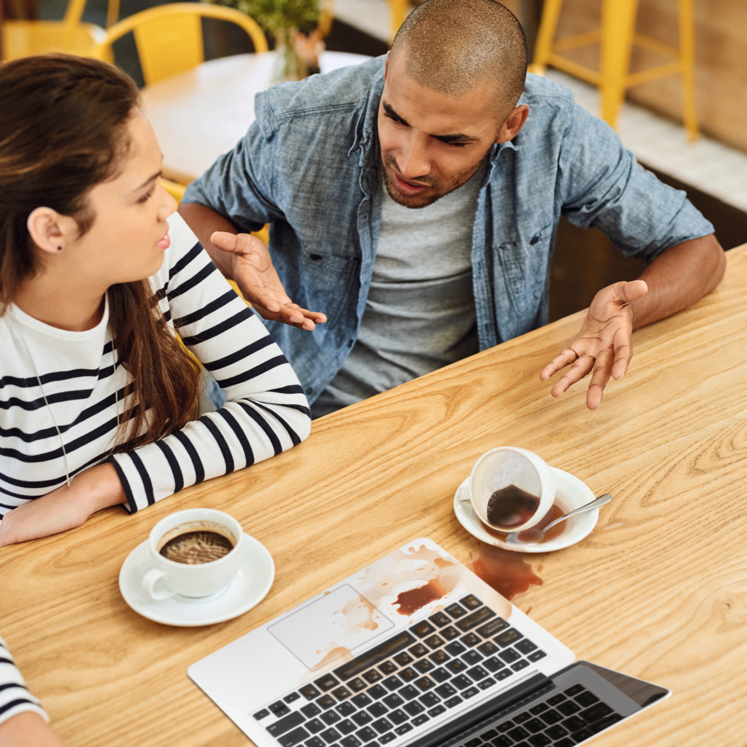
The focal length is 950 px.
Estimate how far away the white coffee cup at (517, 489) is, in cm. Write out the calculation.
Edge pixels: (510, 446), (510, 532)
Actual size across the line of sight ≈ 10.1 cm
Size in the image = 532 - 446 = 86 px
Distance = focal length × actual size / size in the image = 950 × 10.1 / 86 = 111.6 cm
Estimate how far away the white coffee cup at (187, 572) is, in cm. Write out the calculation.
Edge pixels: (148, 541), (243, 541)
Actual size across the line of sight ≈ 10.0 cm
Size in the image = 243 - 148 = 95 px
Distance = focal length × actual size / size in the image = 950 × 10.0 / 95 = 100.0 cm
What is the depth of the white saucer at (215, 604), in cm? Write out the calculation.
Edge pixels: (118, 585), (274, 576)
Actual size across the line of sight ≈ 16.6 cm
Size in the image = √((274 - 118)² + (585 - 576)²) = 156 px
Distance = focal length × actual size / size in the image = 950 × 16.6 / 156 = 101.1 cm
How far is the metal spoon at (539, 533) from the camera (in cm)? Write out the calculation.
Edge pixels: (507, 542), (611, 499)
Actual size across the line of sight ≈ 13.1 cm
Size in the image = √((611 - 507)² + (542 - 499)²) = 113 px
Distance = focal length × actual size / size in the image = 950 × 13.1 / 113 = 110.1 cm
